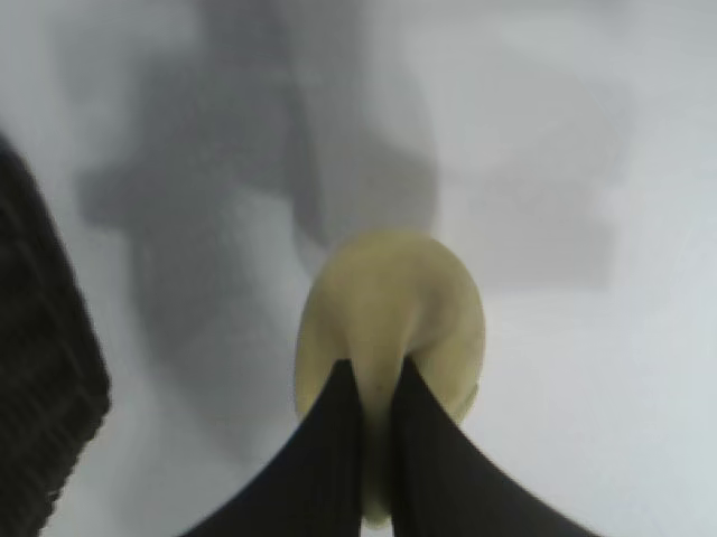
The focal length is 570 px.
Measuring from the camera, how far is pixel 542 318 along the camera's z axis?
0.198 m

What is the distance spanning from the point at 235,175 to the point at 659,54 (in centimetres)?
14.5

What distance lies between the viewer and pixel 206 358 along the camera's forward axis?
0.243m

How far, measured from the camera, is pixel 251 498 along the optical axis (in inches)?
2.83

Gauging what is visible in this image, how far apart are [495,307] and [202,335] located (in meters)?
0.121

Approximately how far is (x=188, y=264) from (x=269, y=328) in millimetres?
42

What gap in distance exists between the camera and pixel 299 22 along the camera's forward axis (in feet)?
0.637

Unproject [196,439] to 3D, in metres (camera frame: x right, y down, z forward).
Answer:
(-0.073, 0.081, 0.255)

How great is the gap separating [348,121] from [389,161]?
0.020 m

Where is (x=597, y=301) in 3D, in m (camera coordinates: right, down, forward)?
(0.078, 0.015, 0.192)

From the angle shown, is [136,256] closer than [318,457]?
No

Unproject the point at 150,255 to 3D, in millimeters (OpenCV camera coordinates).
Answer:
(-87, 0, 237)

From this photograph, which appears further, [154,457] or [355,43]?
[154,457]

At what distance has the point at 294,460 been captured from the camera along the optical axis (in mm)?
81

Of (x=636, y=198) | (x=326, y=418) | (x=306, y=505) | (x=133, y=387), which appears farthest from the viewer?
(x=133, y=387)

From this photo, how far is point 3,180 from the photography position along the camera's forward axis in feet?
0.722

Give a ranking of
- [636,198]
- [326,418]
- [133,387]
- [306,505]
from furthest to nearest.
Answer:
[133,387], [636,198], [326,418], [306,505]

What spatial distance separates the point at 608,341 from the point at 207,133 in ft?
0.527

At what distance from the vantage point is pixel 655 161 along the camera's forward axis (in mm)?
177

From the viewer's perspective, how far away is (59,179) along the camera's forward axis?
0.238 meters

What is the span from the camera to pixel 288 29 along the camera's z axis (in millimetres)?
196

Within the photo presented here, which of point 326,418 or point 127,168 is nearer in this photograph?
point 326,418
